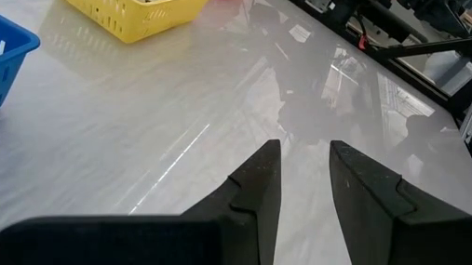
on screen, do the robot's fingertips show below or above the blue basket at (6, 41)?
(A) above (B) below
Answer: (B) below
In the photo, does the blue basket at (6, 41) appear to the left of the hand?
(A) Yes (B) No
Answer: (A) Yes
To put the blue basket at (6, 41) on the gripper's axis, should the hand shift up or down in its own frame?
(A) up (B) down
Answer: (A) up
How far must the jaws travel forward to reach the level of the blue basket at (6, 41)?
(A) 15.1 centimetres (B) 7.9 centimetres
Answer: (B) 7.9 centimetres
